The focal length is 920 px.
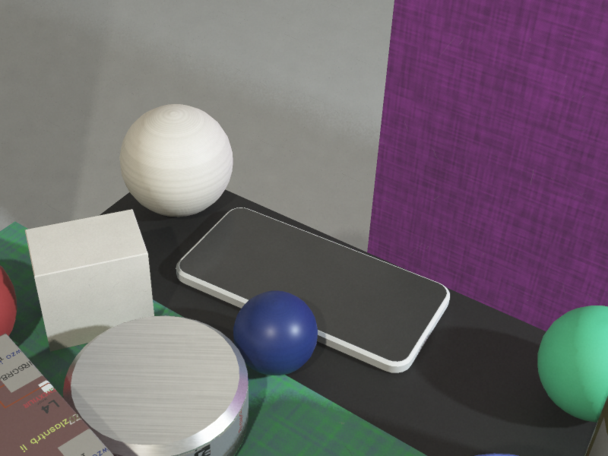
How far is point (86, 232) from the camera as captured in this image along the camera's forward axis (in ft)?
1.538

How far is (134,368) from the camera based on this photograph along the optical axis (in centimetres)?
42.6

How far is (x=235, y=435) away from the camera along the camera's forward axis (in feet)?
1.377

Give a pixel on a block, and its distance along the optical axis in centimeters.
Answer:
(90,276), 45.5 centimeters

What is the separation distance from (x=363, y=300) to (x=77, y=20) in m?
2.184

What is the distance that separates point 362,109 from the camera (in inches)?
87.13

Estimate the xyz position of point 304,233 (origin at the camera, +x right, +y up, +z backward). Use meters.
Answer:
(0.000, -0.003, -0.547)

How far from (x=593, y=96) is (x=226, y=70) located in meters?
1.622

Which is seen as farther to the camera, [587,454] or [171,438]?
[171,438]

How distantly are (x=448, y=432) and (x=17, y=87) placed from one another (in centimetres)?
199.3

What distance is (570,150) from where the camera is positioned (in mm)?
836

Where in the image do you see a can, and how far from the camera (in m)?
[162,389], 0.417 m

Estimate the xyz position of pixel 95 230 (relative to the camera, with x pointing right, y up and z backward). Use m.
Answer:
(-0.107, -0.001, -0.470)

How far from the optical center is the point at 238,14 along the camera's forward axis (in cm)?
255.6

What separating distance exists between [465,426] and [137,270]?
0.182 meters

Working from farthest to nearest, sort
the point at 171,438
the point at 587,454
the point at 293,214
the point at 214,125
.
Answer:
the point at 293,214
the point at 214,125
the point at 171,438
the point at 587,454

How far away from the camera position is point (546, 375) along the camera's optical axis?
1.448 ft

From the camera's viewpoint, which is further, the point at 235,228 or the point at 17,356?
the point at 235,228

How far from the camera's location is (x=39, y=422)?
377mm

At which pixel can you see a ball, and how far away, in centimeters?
[275,333], 44.3 centimeters
